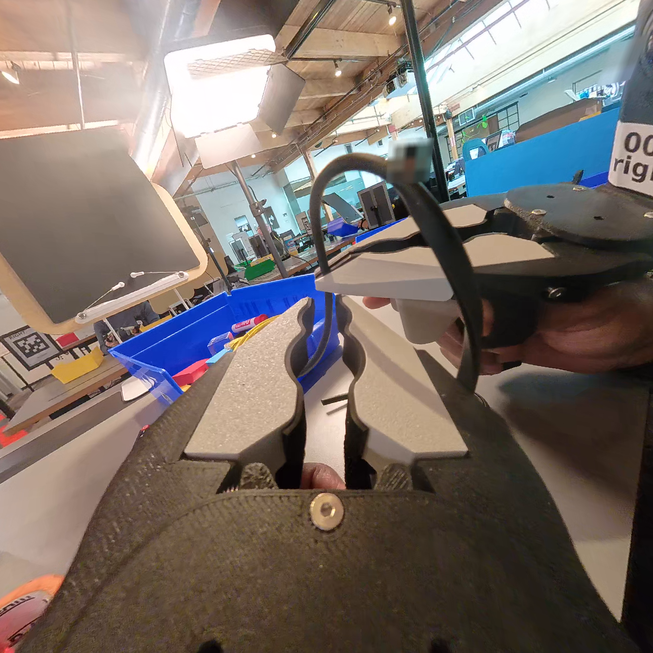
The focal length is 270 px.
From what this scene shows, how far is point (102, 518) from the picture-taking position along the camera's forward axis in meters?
0.053

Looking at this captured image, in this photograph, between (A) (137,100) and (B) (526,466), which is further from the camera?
(A) (137,100)

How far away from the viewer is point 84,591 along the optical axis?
0.146 feet

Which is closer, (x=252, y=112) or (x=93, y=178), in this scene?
(x=93, y=178)

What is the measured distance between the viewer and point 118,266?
0.562 m

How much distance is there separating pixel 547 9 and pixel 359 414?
7.553 m

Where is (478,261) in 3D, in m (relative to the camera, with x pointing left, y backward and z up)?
(-0.065, -0.117, 0.028)

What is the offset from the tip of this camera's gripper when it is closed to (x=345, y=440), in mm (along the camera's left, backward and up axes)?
(-14, -68, -109)

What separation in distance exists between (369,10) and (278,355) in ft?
20.324

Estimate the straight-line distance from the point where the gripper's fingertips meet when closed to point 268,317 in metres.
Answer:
0.331

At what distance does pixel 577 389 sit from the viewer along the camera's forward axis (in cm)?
18.7

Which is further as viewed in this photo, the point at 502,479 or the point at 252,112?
the point at 252,112

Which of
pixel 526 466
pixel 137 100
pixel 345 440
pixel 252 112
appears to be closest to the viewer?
pixel 526 466

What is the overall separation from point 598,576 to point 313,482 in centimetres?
13.8

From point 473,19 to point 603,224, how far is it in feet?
21.829

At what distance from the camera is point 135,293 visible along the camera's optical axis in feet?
1.841

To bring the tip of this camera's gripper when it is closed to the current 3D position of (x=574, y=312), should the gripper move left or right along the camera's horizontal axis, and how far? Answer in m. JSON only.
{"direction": "right", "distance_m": 0.121}

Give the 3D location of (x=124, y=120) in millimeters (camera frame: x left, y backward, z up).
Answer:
(2649, -3602, 2703)

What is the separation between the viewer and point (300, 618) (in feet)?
0.128

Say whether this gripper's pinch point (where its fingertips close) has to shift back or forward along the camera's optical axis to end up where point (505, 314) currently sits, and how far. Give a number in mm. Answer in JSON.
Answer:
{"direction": "back", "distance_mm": 26}

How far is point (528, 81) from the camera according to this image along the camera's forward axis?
4.953m

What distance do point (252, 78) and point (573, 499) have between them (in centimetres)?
80.7

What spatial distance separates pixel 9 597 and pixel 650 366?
0.425 meters

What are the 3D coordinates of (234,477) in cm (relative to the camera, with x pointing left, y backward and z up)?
(2.1, -6.2, -3.4)

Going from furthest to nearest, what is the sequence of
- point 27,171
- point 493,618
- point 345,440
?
point 27,171 > point 345,440 > point 493,618

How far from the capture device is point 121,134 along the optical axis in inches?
161.62

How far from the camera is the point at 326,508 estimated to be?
0.053 m
